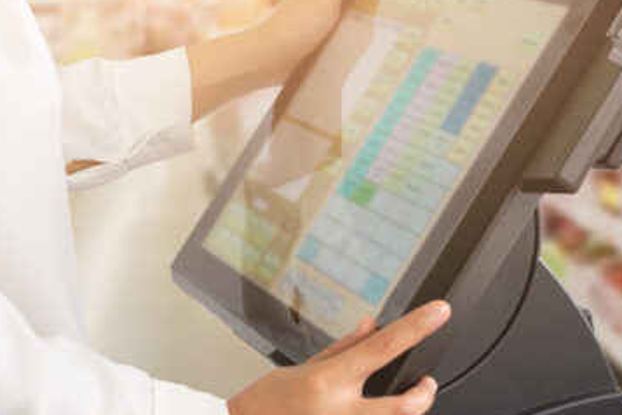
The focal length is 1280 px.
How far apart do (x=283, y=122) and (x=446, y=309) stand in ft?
1.06

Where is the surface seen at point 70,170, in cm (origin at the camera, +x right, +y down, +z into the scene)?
(-21, -3, 109)

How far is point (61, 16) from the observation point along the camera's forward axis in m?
5.62

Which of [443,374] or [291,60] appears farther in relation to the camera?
[291,60]

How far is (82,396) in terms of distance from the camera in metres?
0.64

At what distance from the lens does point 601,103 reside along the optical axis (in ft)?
2.25

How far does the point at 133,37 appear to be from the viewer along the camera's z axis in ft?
37.1

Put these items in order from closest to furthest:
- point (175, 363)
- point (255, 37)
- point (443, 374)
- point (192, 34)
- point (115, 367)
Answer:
point (115, 367)
point (443, 374)
point (255, 37)
point (175, 363)
point (192, 34)

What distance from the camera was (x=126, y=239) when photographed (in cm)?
264

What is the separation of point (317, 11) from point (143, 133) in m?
0.18

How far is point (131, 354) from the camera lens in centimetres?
182

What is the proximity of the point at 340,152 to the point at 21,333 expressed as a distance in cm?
30

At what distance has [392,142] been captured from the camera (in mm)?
821

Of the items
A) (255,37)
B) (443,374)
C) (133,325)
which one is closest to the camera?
(443,374)

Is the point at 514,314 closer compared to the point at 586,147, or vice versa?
the point at 586,147

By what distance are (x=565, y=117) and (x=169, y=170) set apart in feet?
10.1

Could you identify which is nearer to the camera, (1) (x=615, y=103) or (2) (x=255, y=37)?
(1) (x=615, y=103)

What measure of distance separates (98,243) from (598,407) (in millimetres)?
1944

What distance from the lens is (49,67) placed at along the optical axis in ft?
2.46

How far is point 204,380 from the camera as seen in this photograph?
1.45 m

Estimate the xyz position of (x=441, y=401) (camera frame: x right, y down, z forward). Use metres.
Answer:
(0.08, 0.12, 0.81)

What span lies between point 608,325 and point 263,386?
3128 millimetres

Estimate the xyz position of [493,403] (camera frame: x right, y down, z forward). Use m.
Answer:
(0.12, 0.12, 0.82)
